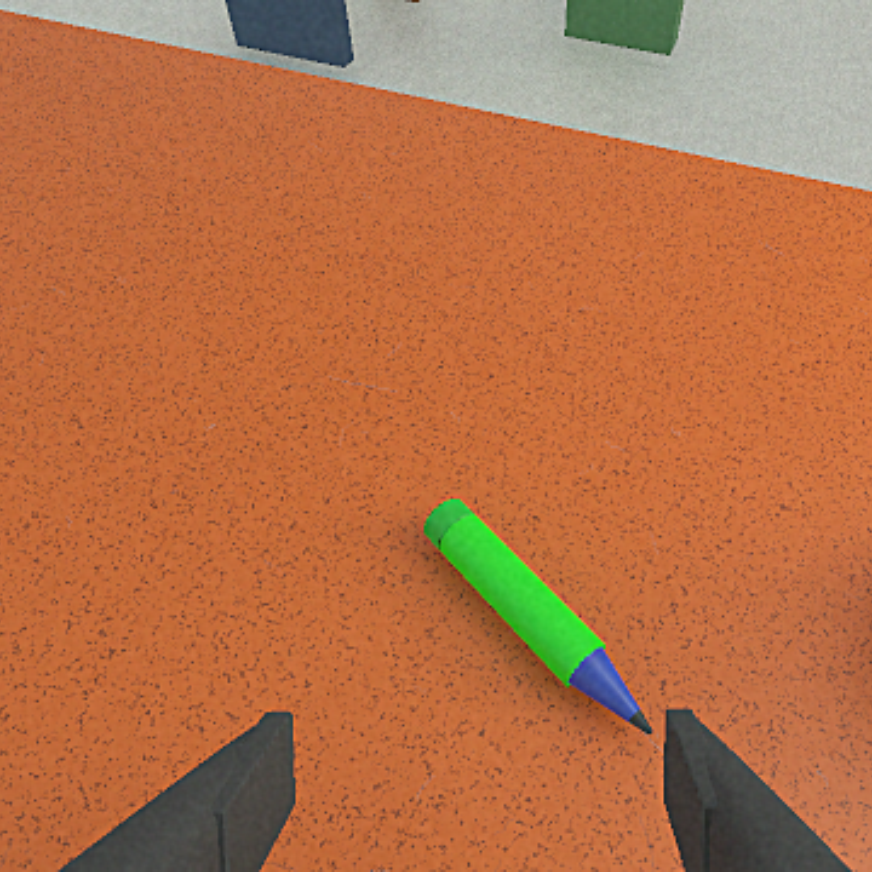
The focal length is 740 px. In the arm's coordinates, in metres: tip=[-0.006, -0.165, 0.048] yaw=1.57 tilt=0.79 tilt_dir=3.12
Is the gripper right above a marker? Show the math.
Marker: pixel (531, 609)
Where the gripper would land if it went straight down: (487, 848)
Error right in the image ≈ 0.012 m
Error up in the image ≈ 0.067 m
Image right, in the arm's axes = (cos(yaw), sin(yaw)) = (cos(1.57), sin(1.57)) = (0.001, 1.000)
Image up, in the arm's axes = (-sin(yaw), cos(yaw)) = (-1.000, 0.001)
Move = error right × image right + error up × image up = 0.012 × (0.001, 1.000) + 0.067 × (-1.000, 0.001) = (-0.067, 0.012) m
New position = tip + move = (-0.006, -0.165) + (-0.067, 0.012) = (-0.073, -0.153) m
Distance to move = √((-0.067)² + 0.012²) = 0.068 m
Lined up (within 0.02 m)? 0.068 ≥ 0.02, so no
